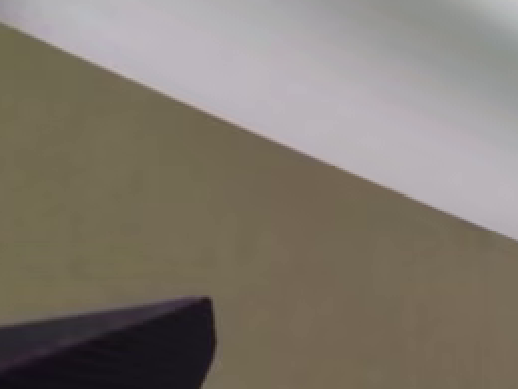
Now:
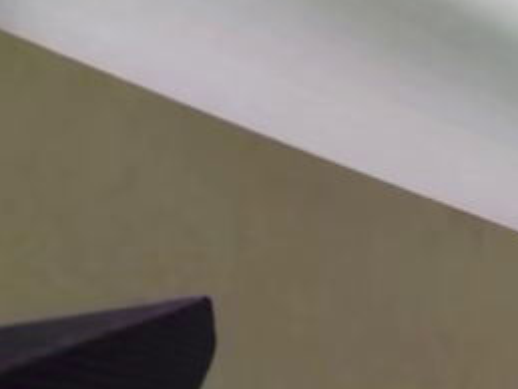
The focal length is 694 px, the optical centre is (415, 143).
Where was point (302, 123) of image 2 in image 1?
[307, 127]
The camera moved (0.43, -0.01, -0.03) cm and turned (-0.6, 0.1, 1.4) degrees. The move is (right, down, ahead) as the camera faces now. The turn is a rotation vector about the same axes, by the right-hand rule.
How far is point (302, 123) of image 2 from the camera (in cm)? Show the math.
In image 1: (307, 127)
Lens distortion: small
Without the rotation = (307, 127) rotated by (0.6, -0.1, -1.4) degrees = (305, 122)
Disparity in x = 305 − 302 = 3 px, too small to triangulate
Depth by eye ≈ 66.1 cm
